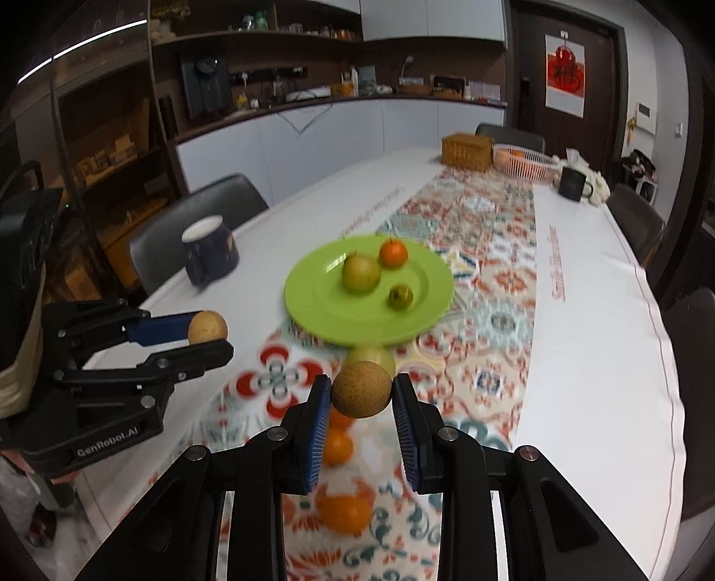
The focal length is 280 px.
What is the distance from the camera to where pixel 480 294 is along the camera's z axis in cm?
35.0

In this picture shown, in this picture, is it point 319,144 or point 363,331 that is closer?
point 363,331

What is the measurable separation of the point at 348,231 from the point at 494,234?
10.82 inches

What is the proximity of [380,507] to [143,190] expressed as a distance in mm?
1708

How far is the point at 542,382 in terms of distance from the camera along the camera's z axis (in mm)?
244

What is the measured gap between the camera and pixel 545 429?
0.21 m

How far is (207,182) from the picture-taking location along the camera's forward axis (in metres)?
0.88

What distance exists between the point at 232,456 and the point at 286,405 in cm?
19.2

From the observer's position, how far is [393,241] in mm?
379

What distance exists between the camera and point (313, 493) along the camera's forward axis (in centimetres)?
19.1

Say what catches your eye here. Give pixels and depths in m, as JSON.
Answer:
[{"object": "small green fruit", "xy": [400, 296], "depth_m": 0.315}, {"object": "plate", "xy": [322, 304], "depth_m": 0.346}, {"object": "pear", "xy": [361, 274], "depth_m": 0.332}]

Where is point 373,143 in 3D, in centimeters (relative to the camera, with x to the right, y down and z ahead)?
(8.5, -119.1, 174.3)

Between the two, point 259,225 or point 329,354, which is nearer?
point 329,354

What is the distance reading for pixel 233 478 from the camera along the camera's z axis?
2.52 inches

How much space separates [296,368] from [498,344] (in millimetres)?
228

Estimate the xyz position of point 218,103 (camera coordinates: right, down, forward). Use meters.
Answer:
(-0.746, -1.065, 0.999)

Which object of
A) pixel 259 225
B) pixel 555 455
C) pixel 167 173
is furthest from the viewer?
pixel 167 173

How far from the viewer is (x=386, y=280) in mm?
374
